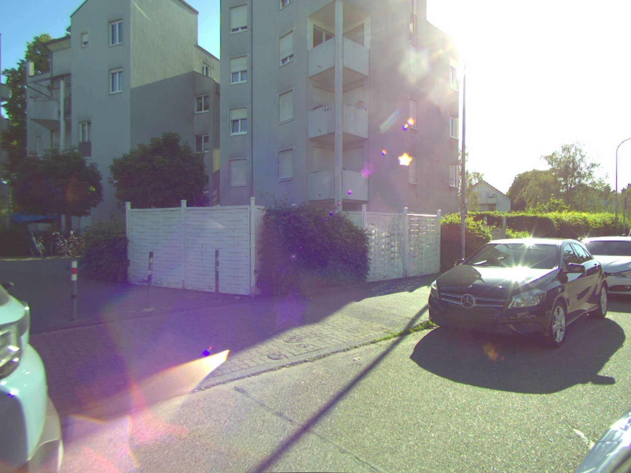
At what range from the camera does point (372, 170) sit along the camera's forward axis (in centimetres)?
1766

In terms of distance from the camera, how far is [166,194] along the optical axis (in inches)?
610

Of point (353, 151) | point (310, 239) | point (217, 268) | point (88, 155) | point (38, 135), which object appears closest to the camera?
point (217, 268)

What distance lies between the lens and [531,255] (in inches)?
316

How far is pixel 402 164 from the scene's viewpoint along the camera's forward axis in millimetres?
19165

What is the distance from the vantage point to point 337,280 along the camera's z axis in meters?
9.34

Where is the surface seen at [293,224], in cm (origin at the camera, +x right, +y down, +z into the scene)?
(-48, -24, 832)

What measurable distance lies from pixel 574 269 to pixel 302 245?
480 centimetres

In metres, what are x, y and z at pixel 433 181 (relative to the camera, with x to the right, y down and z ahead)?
(6.30, -2.85, 21.08)

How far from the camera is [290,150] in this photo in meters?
18.7

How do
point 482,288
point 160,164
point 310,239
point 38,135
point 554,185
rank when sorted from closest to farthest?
point 482,288
point 310,239
point 160,164
point 38,135
point 554,185

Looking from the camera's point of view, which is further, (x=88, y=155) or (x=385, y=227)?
(x=88, y=155)

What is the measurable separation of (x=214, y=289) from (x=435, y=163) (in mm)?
16324

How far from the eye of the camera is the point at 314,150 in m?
18.1

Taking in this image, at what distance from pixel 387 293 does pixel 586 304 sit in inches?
149

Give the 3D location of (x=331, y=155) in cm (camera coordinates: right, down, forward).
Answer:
(78, -374, 1881)

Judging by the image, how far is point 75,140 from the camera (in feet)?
78.5

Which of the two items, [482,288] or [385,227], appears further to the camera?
[385,227]

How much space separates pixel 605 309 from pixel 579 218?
1870cm

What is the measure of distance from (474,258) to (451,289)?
142 centimetres

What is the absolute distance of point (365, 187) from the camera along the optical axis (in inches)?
686

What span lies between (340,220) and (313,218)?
81 centimetres

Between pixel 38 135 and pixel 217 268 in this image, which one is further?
pixel 38 135
